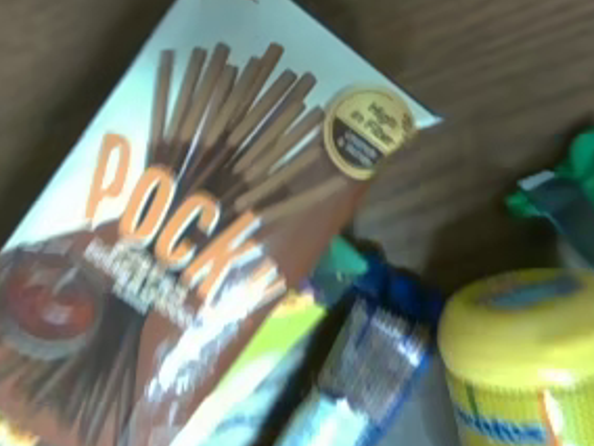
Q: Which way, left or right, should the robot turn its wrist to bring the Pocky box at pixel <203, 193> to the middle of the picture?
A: left
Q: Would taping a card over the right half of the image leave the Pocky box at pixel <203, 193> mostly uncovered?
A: yes
